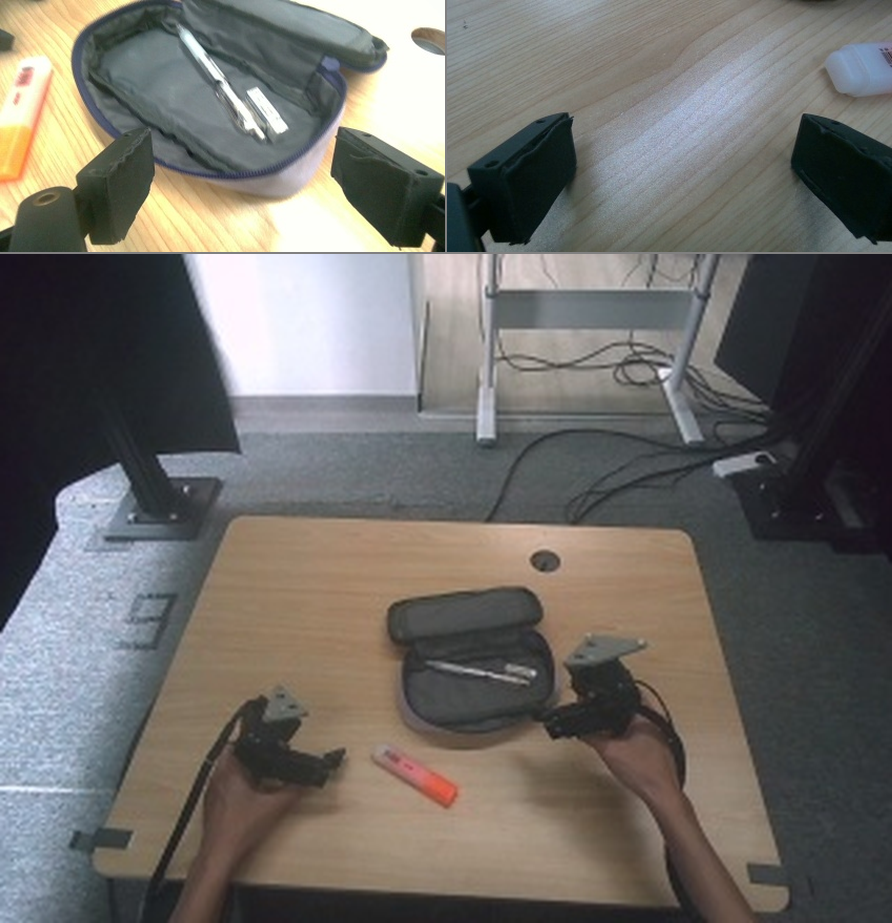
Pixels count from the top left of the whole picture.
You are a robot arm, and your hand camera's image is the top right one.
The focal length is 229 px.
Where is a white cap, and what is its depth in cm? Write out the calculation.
Location: (861, 67)
Endpoints: (837, 52), (858, 93)
Size in pixels = sqrt((858 - 837)**2 + (93 - 52)**2) = 46 px
Real size ~ 2.2 cm
Depth = focal length * real size / size in pixels = 229 * 2.2 / 46 = 11.0 cm
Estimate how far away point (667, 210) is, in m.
0.090
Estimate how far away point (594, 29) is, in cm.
12.5
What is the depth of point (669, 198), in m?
0.091
